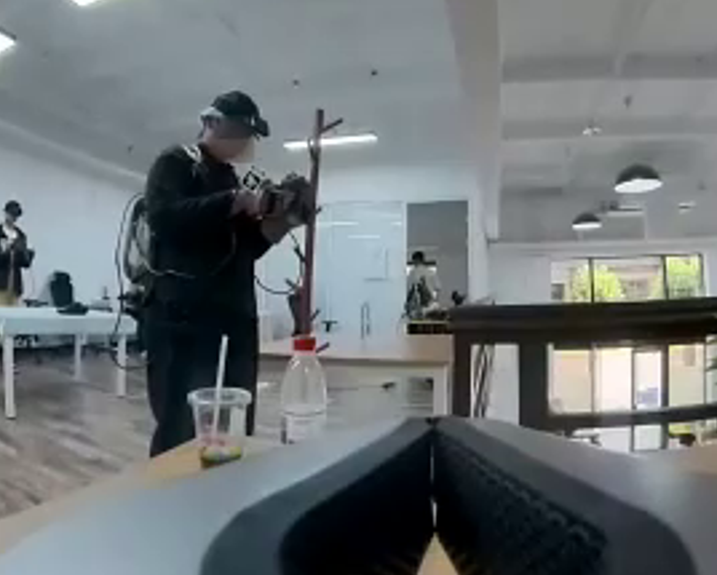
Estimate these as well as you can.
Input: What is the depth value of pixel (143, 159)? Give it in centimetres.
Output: 614 centimetres
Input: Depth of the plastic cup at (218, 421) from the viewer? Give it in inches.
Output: 25 inches
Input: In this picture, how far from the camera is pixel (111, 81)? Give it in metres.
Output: 4.66 metres
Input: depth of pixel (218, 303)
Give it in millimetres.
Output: 1397 millimetres
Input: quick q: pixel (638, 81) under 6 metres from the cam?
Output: yes
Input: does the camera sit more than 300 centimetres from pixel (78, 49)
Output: yes
